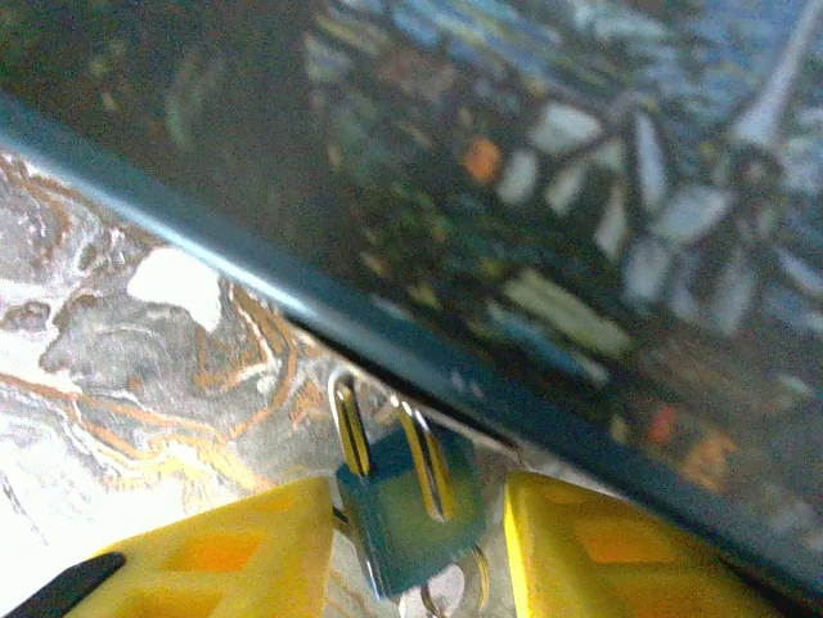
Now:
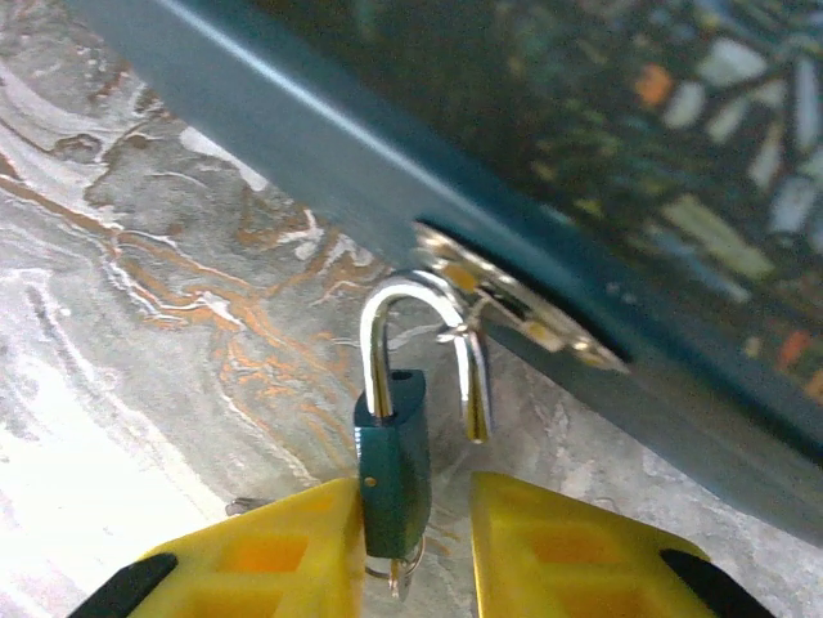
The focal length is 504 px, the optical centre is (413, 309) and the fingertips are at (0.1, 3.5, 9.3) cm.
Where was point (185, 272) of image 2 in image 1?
[149, 425]
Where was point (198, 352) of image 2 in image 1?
[172, 505]
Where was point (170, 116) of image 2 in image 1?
[114, 269]
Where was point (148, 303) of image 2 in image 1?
[116, 463]
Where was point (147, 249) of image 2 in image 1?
[108, 408]
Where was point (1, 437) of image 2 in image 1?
out of view
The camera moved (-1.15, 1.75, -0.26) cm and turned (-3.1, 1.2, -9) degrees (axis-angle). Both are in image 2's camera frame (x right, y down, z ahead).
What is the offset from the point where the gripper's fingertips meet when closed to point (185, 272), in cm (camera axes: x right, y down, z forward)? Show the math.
Match in image 1: (149, 425)
Lens distortion: small
With the camera's turn undone = (149, 425) rotated by (3.1, -1.2, 9) degrees = (125, 354)
Disparity in y = 354 - 272 = 82 px
Pixels from centre = 354 - 309 = 45 px
Depth = (focal length × move down - pixels from centre × move ahead) / disparity = (504 × 1.75 - 45 × (-0.26)) / 82 = (882 - (-11.7)) / 82 = 893.7 / 82 = 10.9 cm
Right of the camera = (x - centre x) × depth / focal length = (185 - 413) × 10.9 / 504 = -4.9 cm
Down from the camera = (y - centre y) × depth / focal length = (272 - 309) × 10.9 / 504 = -0.8 cm
From the fingertips = (right, down, depth) - fingertips = (-4.9, -0.8, 10.9) - (0.1, 3.5, 9.3) = (-5.0, -4.3, 1.6) cm
Would closing now pinch that exact spot? no
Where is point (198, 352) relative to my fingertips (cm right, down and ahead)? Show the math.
Match in image 1: (172, 505)
Lens distortion: small
With the camera's turn undone = (172, 505) rotated by (3.1, -1.2, 9) degrees = (138, 436)
Disparity in y = 436 - 352 = 84 px
Pixels from centre = 436 - 309 = 127 px
Depth = (focal length × move down - pixels from centre × move ahead) / disparity = (504 × 1.75 - 127 × (-0.26)) / 84 = (882 - (-33.02)) / 84 = 915.02 / 84 = 10.9 cm
Right of the camera = (x - centre x) × depth / focal length = (198 - 413) × 10.9 / 504 = -4.6 cm
Down from the camera = (y - centre y) × depth / focal length = (352 - 309) × 10.9 / 504 = 0.9 cm
From the fingertips = (right, down, depth) - fingertips = (-4.6, 0.9, 10.9) - (0.1, 3.5, 9.3) = (-4.7, -2.6, 1.6) cm
Would closing now pinch that exact spot? no
